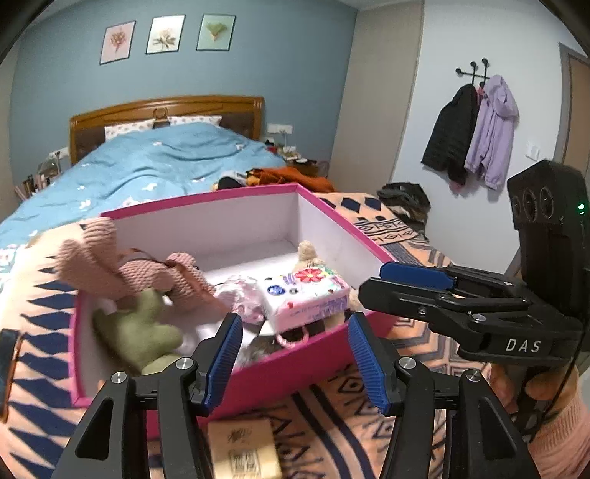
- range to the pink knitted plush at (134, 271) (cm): 18.6
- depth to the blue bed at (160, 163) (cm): 105.7
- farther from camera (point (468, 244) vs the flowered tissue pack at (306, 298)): point (468, 244)
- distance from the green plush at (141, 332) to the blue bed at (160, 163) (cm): 117.8
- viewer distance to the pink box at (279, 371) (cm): 13.8
